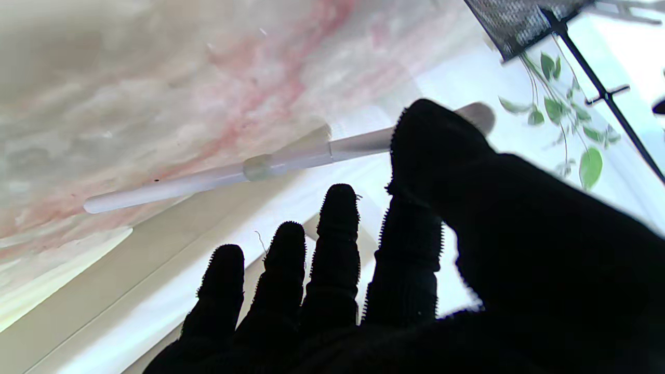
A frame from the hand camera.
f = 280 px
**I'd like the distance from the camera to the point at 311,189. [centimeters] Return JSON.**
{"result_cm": 50}

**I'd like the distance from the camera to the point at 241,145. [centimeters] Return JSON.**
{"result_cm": 37}

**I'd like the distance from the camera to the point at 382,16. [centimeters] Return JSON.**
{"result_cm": 27}

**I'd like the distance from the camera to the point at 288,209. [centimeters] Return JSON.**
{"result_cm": 48}

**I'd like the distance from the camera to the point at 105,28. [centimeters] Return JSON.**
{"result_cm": 13}

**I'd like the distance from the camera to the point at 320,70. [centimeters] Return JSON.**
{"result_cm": 30}

